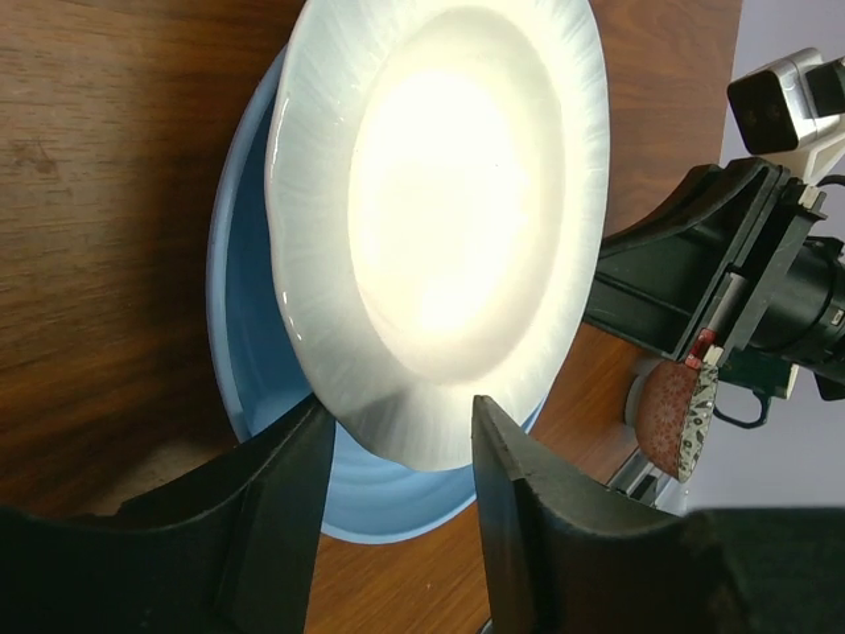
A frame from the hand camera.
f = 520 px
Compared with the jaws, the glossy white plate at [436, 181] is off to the right.
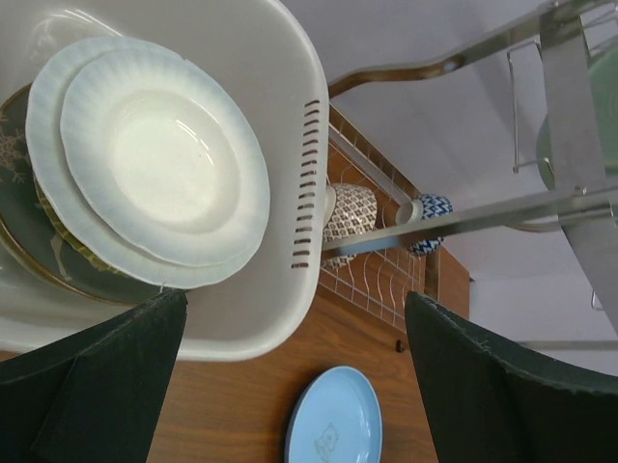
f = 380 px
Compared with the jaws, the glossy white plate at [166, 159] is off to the left.
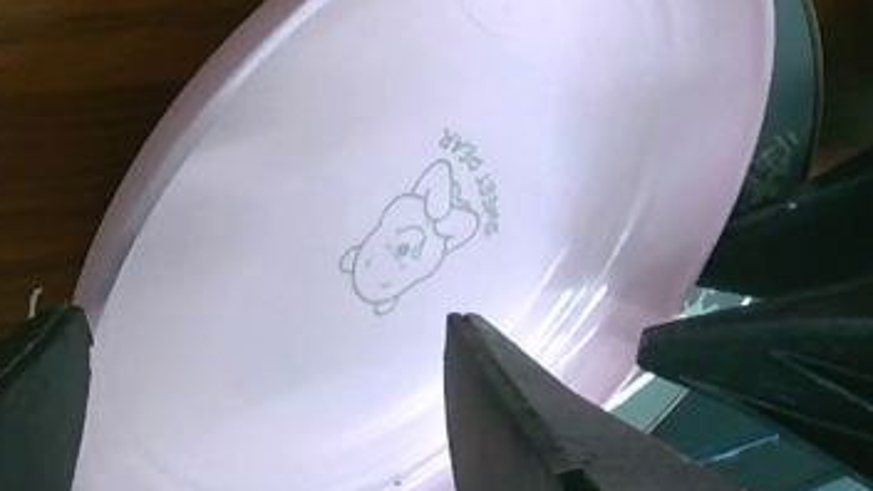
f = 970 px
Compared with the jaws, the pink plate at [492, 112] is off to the right.
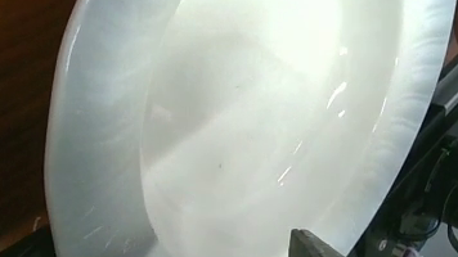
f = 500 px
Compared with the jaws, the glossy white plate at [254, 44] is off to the right.
